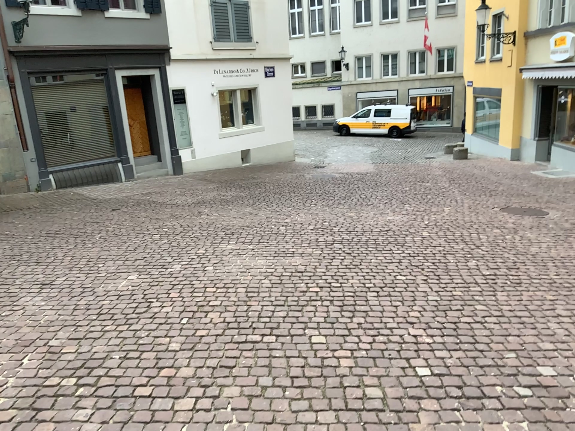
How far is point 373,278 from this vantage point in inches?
178

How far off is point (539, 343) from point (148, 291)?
10.3 feet

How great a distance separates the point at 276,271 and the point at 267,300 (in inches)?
33.1

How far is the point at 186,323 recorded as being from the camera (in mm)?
3570

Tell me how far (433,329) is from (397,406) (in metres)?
1.03

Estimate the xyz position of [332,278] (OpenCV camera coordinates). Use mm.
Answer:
(477, 599, 4551)

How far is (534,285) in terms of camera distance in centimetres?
422

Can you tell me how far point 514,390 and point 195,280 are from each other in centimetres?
293

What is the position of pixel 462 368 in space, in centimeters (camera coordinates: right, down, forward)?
(108, 91, 284)

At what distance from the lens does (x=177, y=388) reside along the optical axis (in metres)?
2.67

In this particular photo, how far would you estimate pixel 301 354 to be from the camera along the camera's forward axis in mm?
3045

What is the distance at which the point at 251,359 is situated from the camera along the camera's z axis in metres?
3.00

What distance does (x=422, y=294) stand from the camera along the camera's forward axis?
407cm

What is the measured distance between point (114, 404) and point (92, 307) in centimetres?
160

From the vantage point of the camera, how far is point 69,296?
14.0 ft

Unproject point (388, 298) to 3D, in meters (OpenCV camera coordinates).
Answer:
(0.89, 0.70, 4.00)

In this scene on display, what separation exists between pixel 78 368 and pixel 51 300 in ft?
4.83

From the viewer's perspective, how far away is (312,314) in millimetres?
3695
